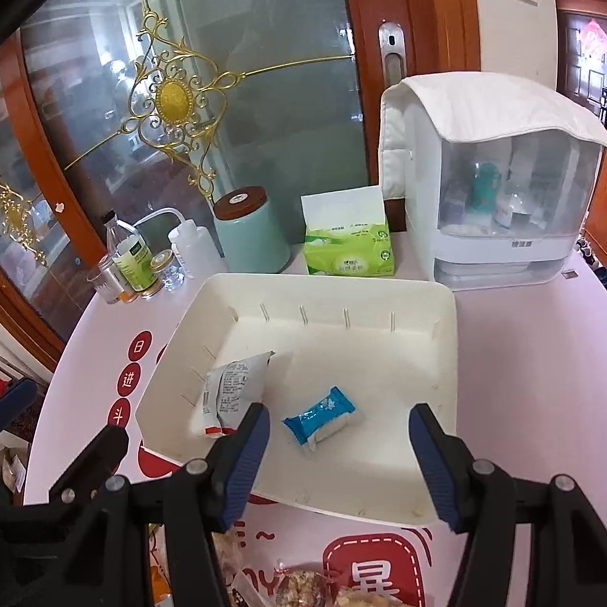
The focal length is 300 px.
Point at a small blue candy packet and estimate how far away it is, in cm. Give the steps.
Location: (320, 417)
Edge pixels: (294, 437), (347, 397)
Span in pixels = √((347 − 294)² + (437 − 397)²) = 66 px
Real span ≈ 7.2 cm
Depth = focal length × real span / span in pixels = 300 × 7.2 / 66 = 32.7 cm
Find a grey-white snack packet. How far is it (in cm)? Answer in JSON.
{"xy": [229, 391], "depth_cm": 30.2}
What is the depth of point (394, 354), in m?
0.36
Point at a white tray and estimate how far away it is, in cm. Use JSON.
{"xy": [318, 288], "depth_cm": 35.0}
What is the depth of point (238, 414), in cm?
28.4
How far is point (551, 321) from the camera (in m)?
0.35
